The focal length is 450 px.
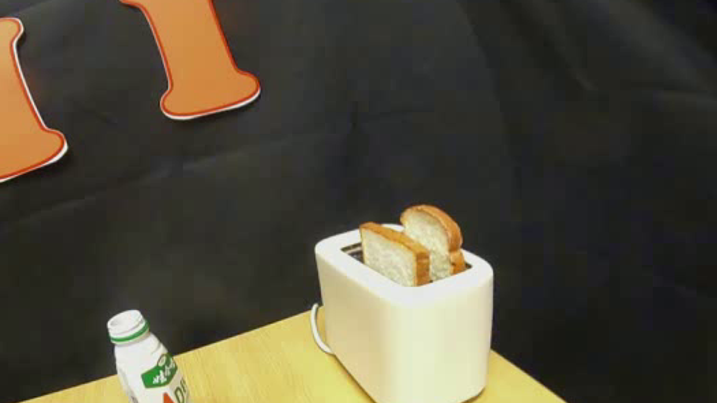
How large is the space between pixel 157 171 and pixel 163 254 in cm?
16.4

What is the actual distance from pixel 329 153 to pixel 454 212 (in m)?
0.280

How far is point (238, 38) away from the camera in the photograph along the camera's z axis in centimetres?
70.1

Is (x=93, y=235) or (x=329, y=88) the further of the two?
(x=329, y=88)

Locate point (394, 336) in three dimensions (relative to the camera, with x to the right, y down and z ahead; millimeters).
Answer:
(37, 133, 383)

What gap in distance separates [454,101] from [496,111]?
0.107 metres

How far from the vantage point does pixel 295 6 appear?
29.28 inches

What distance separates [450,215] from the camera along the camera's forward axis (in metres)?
0.875

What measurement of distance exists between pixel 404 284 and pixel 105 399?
497 mm

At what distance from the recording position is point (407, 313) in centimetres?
36.9

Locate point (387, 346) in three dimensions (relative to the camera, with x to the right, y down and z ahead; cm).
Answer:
(3.2, 14.7, 39.2)

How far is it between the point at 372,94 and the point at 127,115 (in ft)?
1.401

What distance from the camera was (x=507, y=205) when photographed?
913 mm

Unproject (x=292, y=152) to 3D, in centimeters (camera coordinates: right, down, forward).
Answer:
(-10.8, -9.6, 75.9)

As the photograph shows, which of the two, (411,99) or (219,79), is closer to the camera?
(219,79)

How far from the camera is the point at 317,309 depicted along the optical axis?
726 mm

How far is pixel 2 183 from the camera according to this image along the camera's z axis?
1.799 ft

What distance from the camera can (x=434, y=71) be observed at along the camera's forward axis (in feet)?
2.777

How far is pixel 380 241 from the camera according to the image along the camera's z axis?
1.464ft

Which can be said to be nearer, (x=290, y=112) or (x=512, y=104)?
(x=290, y=112)

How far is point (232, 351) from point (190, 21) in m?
0.631
